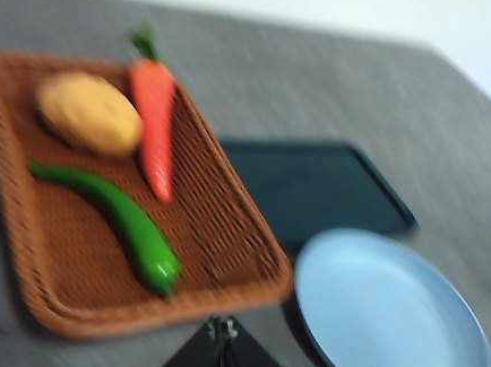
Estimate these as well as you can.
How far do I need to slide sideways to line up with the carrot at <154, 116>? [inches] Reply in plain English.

Lining my fingers up with the carrot at <154, 116> takes a sideways move of 2.5 inches left.

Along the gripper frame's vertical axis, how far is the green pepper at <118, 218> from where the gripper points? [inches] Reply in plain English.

The up/down offset of the green pepper at <118, 218> from the tool axis, in the end effector's frame, is 2.5 inches down.

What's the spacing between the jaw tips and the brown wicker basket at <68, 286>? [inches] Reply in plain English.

The gap between the jaw tips and the brown wicker basket at <68, 286> is about 10.4 inches.

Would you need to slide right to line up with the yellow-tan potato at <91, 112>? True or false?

False

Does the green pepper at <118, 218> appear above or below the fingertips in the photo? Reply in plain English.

The green pepper at <118, 218> appears above the fingertips in the photo.

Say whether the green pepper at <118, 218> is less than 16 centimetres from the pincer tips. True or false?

False

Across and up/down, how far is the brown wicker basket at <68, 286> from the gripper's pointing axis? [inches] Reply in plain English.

To line the gripper up with the brown wicker basket at <68, 286> in its own frame, it should move 4.4 inches left and 3.8 inches down.

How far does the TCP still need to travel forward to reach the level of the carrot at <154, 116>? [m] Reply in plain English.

To be level with the carrot at <154, 116>, the gripper must still advance 0.366 metres.

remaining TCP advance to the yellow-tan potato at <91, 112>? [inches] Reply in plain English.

Along the tool axis, the yellow-tan potato at <91, 112> sits beyond the tool tip by 13.0 inches.

